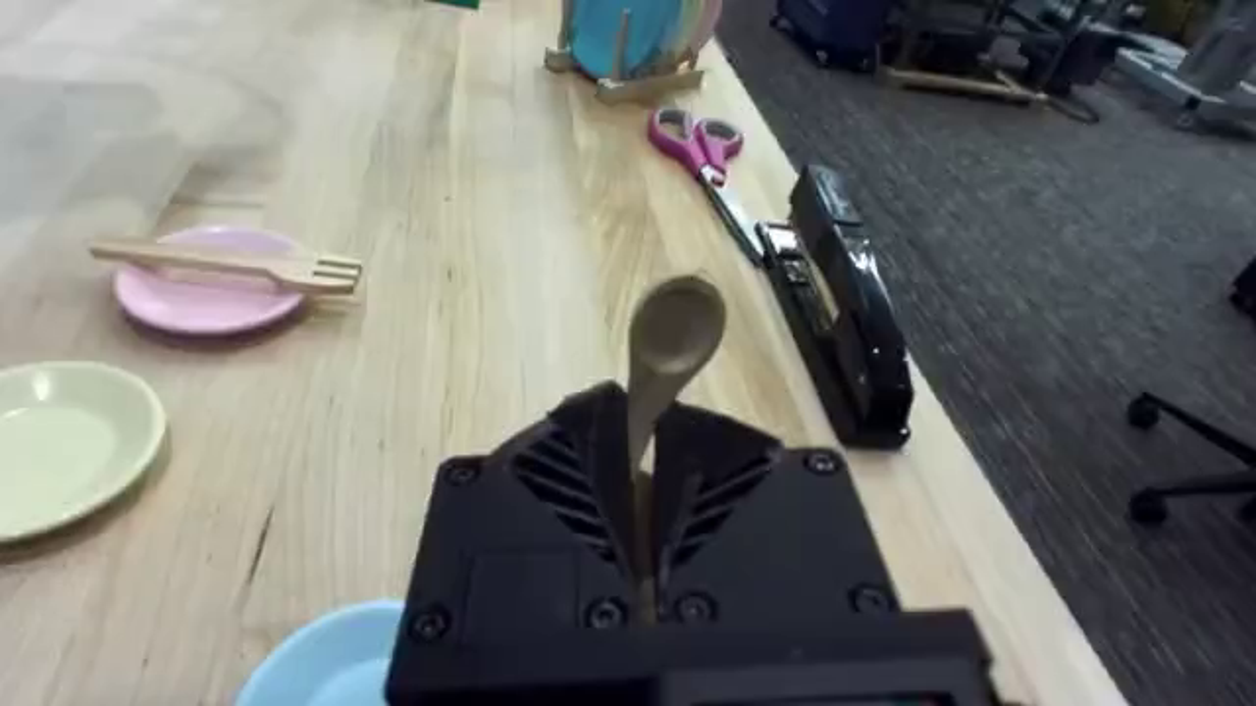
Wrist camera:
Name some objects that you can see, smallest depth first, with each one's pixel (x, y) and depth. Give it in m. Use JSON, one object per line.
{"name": "light blue plate", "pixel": [342, 657], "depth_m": 0.218}
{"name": "pale yellow plate", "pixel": [75, 436], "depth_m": 0.258}
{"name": "pink plate", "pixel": [175, 301], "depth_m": 0.317}
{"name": "wooden fork", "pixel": [297, 271], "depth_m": 0.330}
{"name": "black stapler", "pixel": [821, 265], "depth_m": 0.397}
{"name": "pink scissors", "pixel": [705, 148], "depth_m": 0.541}
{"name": "wooden dish rack", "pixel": [672, 71], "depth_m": 0.624}
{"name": "black office chair", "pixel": [1147, 506], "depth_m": 1.572}

